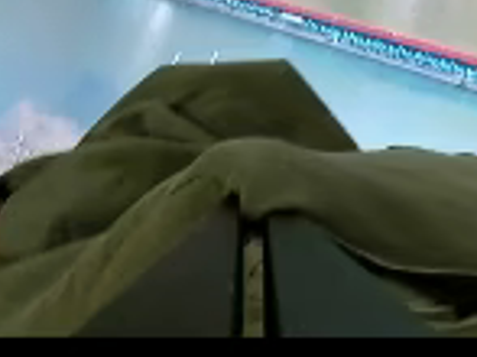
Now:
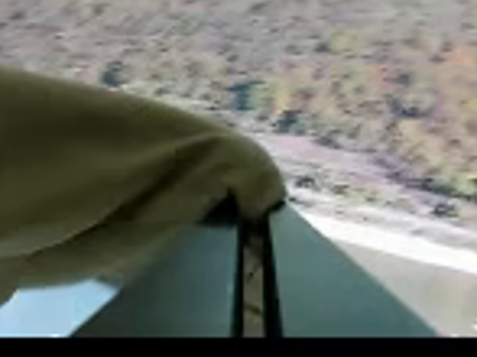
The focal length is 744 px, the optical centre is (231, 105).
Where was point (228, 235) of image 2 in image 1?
on the gripper
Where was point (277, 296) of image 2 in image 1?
on the gripper
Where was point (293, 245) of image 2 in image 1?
on the gripper
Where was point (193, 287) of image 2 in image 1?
on the gripper
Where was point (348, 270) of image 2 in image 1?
on the gripper
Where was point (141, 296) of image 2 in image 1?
on the gripper
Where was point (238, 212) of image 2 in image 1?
on the gripper
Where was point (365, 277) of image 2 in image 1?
on the gripper
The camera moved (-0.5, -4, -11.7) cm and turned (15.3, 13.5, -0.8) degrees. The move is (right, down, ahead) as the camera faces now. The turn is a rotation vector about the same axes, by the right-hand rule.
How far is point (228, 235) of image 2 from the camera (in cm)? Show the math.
Match in image 1: it moves with the camera, so can't triangulate
Estimated depth ≈ 13.7 cm
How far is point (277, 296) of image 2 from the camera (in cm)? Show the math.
Match in image 1: it moves with the camera, so can't triangulate
Estimated depth ≈ 13.0 cm
